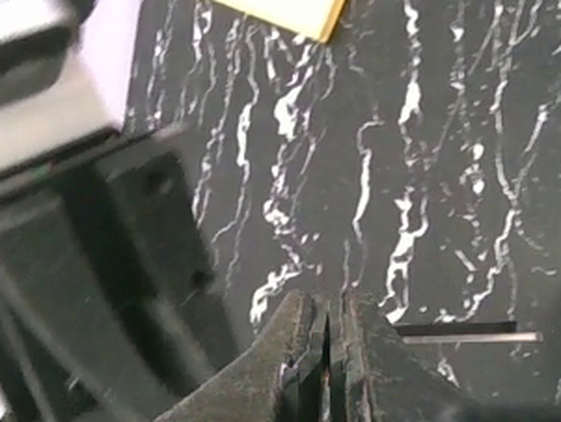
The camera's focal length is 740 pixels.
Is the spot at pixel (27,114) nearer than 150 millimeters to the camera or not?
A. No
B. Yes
A
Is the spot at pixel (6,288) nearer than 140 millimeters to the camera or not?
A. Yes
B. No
B
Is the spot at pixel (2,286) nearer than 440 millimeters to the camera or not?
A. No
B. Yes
B
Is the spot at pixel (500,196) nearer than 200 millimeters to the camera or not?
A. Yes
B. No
B
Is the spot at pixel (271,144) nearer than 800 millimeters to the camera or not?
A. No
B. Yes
B
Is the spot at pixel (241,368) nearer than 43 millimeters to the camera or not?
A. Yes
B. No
B
